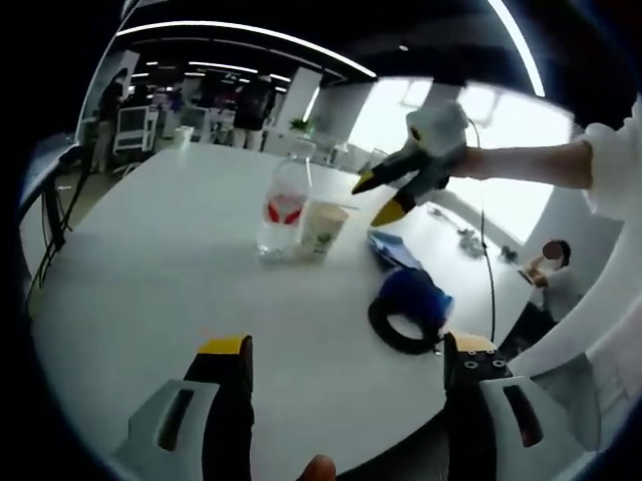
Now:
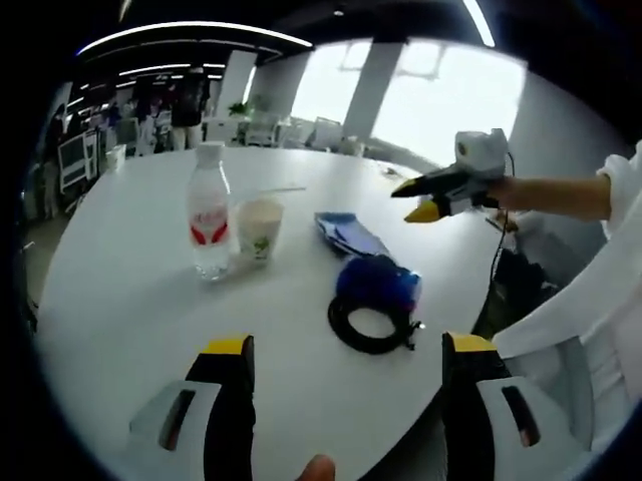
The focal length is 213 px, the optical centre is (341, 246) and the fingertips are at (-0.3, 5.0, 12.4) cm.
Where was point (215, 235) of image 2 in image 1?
[288, 218]
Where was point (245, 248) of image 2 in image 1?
[306, 239]
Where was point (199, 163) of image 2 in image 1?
[291, 154]
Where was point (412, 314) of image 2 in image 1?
[441, 329]
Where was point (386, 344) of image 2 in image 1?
[417, 347]
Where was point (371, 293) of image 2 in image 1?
[408, 302]
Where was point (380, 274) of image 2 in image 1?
[419, 288]
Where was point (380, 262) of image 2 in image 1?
[421, 277]
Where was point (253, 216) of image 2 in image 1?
[322, 213]
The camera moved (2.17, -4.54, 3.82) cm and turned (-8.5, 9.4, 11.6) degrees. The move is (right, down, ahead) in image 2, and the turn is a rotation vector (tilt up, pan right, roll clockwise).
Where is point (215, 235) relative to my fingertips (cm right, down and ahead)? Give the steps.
Match in image 1: (288, 218)
Lens distortion: large, but it has little effect on this depth
Without the rotation = (288, 218) rotated by (8.5, -9.4, -11.6) degrees = (239, 199)
Disparity in y = 199 - 235 = -36 px
Pixels from centre = 199 - 246 = -47 px
Depth = (focal length × move down - pixels from centre × move ahead) / disparity = (213 × (-4.54) - (-47) × 3.82) / (-36) = (-967.02 - (-179.54)) / (-36) = -787.48 / (-36) = 21.9 cm
Right of the camera ≈ -14.9 cm
Down from the camera ≈ -1.3 cm
Offset = (right, down, depth) - fingertips = (-14.9, -1.3, 21.9) - (-0.3, 5.0, 12.4) = (-14.6, -6.3, 9.5) cm
Between the fingers? no
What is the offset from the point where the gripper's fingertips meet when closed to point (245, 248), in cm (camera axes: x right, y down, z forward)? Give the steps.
Match in image 1: (306, 239)
Lens distortion: small
Without the rotation = (306, 239) rotated by (8.5, -9.4, -11.6) degrees = (264, 217)
Disparity in y = 217 - 248 = -31 px
Pixels from centre = 217 - 246 = -29 px
Depth = (focal length × move down - pixels from centre × move ahead) / disparity = (213 × (-4.54) - (-29) × 3.82) / (-31) = (-967.02 - (-110.78)) / (-31) = -856.24 / (-31) = 27.6 cm
Right of the camera ≈ -13.5 cm
Down from the camera ≈ 0.1 cm
Offset = (right, down, depth) - fingertips = (-13.5, 0.1, 27.6) - (-0.3, 5.0, 12.4) = (-13.2, -4.9, 15.2) cm
Between the fingers? no
